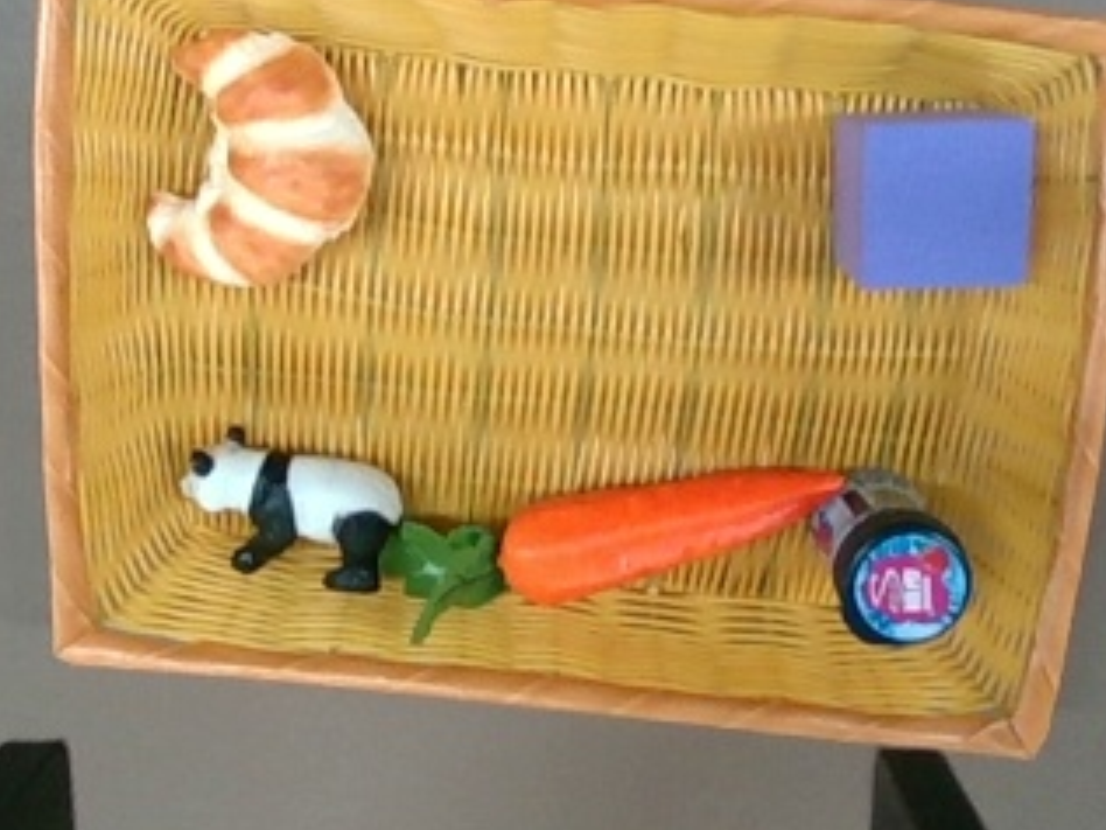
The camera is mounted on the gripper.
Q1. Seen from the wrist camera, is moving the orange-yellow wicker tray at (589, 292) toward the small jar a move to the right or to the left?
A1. Right.

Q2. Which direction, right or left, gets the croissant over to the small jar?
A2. Right.

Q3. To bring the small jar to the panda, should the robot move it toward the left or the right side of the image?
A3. Left.

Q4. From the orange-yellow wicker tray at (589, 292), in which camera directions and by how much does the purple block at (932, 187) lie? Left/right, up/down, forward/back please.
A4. 12 centimetres right, then 4 centimetres up, then 7 centimetres back.

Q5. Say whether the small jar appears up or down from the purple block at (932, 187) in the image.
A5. Down.

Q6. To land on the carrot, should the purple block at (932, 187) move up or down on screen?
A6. Down.

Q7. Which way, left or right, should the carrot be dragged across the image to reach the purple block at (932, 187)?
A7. Right.

